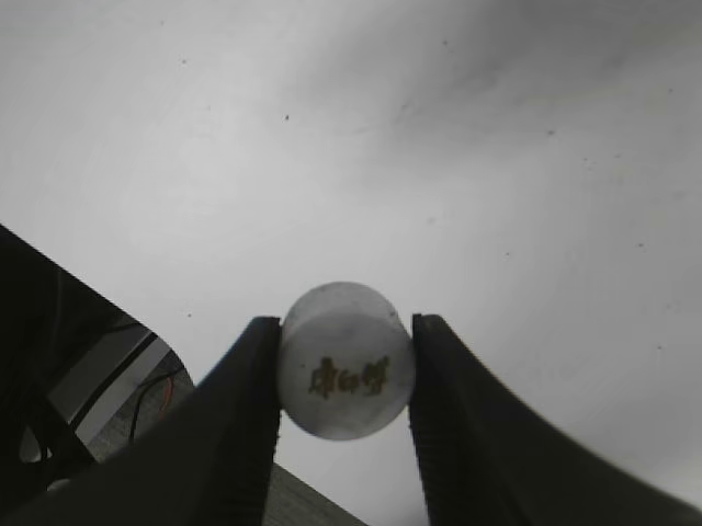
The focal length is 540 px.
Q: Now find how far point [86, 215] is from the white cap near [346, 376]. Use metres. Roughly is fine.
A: 0.16
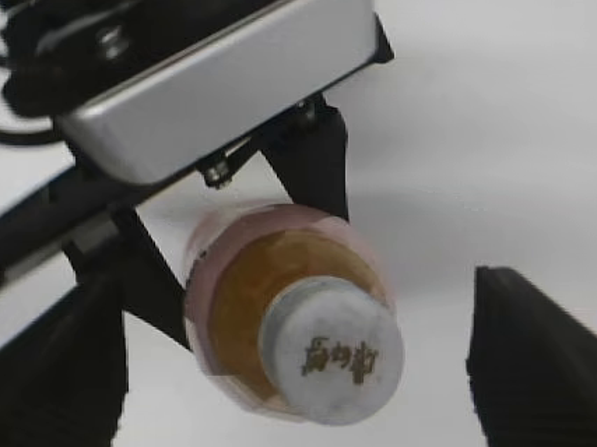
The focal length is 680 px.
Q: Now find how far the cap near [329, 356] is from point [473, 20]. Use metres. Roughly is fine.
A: 0.29
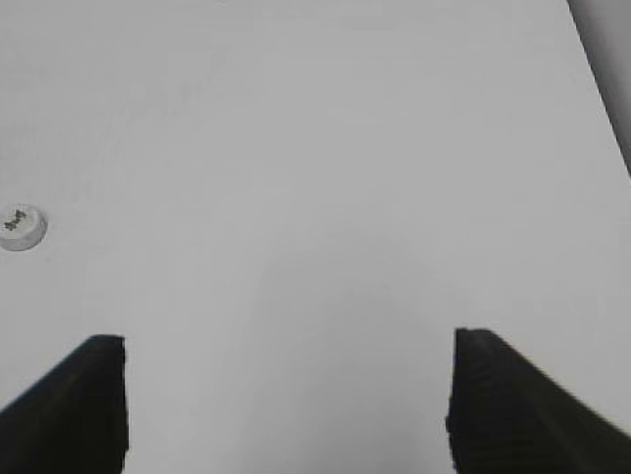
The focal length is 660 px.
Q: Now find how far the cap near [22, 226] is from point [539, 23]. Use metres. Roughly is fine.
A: 0.48
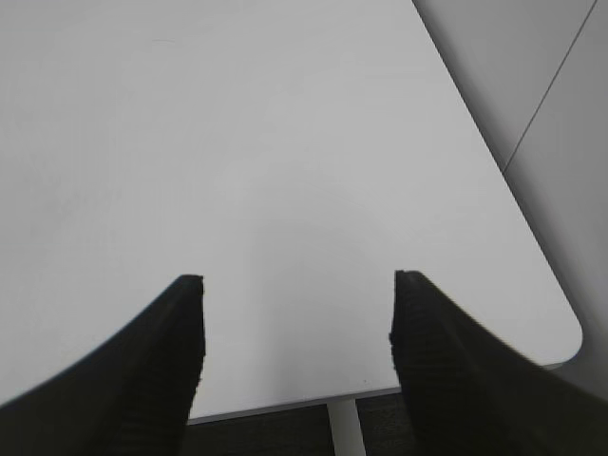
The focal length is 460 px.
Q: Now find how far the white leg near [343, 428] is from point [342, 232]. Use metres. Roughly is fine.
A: 0.92
